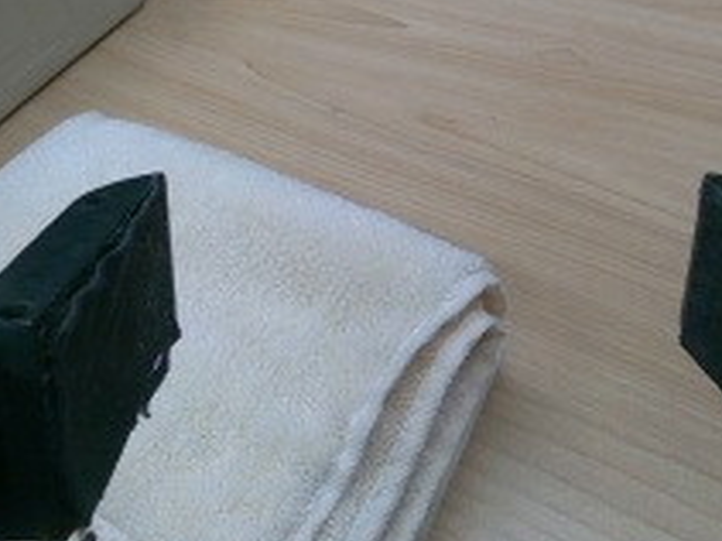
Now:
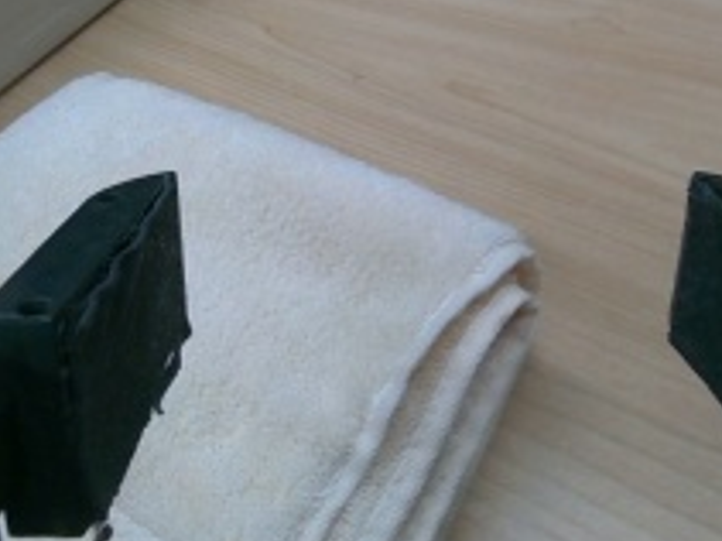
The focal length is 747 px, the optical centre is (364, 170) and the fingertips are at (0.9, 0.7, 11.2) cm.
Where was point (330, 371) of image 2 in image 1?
[312, 394]
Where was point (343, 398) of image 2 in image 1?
[325, 420]
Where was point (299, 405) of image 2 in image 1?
[283, 427]
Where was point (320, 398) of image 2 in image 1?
[302, 419]
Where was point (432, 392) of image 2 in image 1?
[407, 412]
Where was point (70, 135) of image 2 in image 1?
[63, 175]
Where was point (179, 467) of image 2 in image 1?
[173, 488]
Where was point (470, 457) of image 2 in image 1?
[443, 471]
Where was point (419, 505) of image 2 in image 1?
[396, 517]
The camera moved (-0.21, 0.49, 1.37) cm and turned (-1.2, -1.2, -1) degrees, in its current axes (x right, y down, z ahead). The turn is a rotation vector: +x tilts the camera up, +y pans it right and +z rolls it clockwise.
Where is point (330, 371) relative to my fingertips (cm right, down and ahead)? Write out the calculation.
In image 1: (312, 394)
Lens distortion: small
Without the rotation = (312, 394) rotated by (1.2, 1.2, 1) degrees = (324, 376)
Shift in x = 324 − 330 = -6 px, too small to triangulate
Depth by eye ≈ 15.9 cm
Right of the camera = (x − centre x) × depth / focal length = (330 − 364) × 15.9 / 747 = -0.7 cm
Down from the camera = (y − centre y) × depth / focal length = (371 − 170) × 15.9 / 747 = 4.3 cm
Offset = (right, down, depth) − fingertips = (-0.7, 4.3, 15.9) − (0.9, 0.7, 11.2) = (-1.6, 3.6, 4.7) cm
Between the fingers? no
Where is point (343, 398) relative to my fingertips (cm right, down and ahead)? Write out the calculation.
In image 1: (325, 420)
Lens distortion: small
Without the rotation = (325, 420) rotated by (1.2, 1.2, 1) degrees = (337, 402)
Shift in x = 337 − 343 = -6 px, too small to triangulate
Depth by eye ≈ 15.6 cm
Right of the camera = (x − centre x) × depth / focal length = (343 − 364) × 15.6 / 747 = -0.4 cm
Down from the camera = (y − centre y) × depth / focal length = (398 − 170) × 15.6 / 747 = 4.8 cm
Offset = (right, down, depth) − fingertips = (-0.4, 4.8, 15.6) − (0.9, 0.7, 11.2) = (-1.3, 4.1, 4.4) cm
Between the fingers? no
